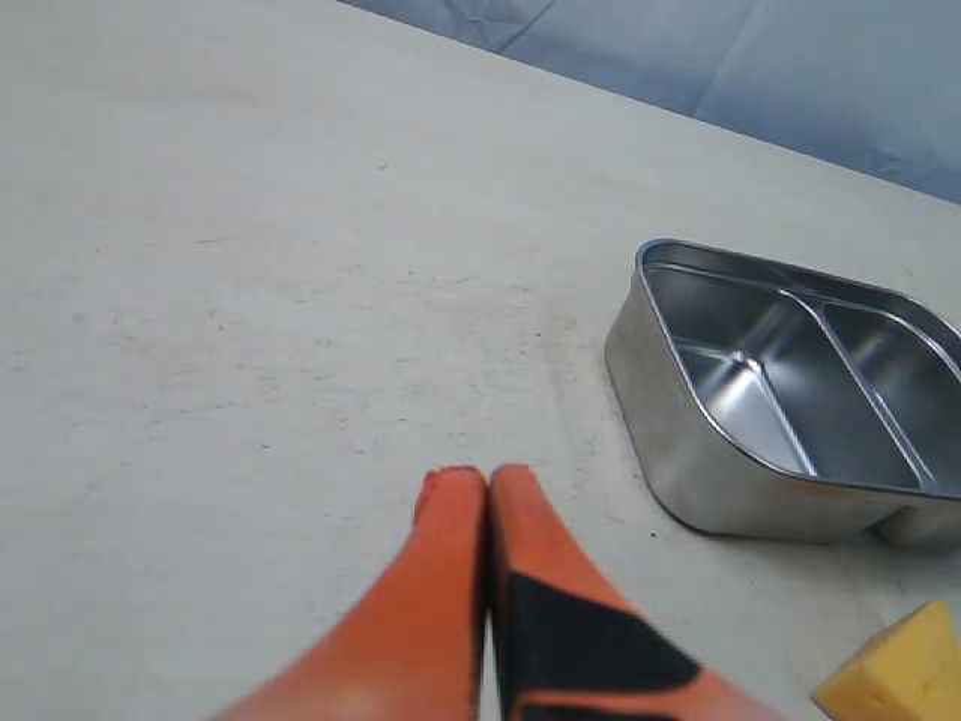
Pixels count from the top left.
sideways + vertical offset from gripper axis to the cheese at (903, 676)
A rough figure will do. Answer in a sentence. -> To line the gripper up with the cheese at (903, 676) in its own frame, it should move 153 mm to the right and 143 mm down.
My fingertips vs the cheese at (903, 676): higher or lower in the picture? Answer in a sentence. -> The fingertips are higher in the picture.
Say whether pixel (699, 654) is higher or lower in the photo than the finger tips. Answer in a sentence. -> In the photo, pixel (699, 654) appears lower than the finger tips.
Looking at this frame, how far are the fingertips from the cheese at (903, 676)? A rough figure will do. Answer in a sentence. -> Measured at the fingertips, my distance to the cheese at (903, 676) is 236 mm.
